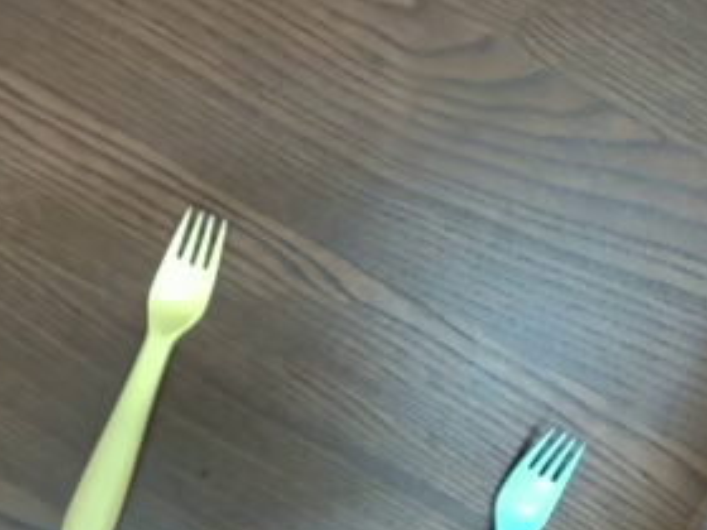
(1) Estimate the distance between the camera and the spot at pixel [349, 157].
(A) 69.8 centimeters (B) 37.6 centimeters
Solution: (B) 37.6 centimeters
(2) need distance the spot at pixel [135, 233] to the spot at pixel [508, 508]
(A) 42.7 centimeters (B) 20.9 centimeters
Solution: (B) 20.9 centimeters
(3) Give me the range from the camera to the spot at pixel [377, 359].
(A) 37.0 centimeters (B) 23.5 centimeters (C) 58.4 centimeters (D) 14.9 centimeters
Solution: (A) 37.0 centimeters
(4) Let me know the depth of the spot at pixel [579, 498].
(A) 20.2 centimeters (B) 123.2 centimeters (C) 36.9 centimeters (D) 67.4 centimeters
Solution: (C) 36.9 centimeters
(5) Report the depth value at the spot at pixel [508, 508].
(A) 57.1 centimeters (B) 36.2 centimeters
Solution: (B) 36.2 centimeters
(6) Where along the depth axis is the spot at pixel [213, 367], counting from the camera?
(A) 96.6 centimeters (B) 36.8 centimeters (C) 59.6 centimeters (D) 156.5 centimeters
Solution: (B) 36.8 centimeters
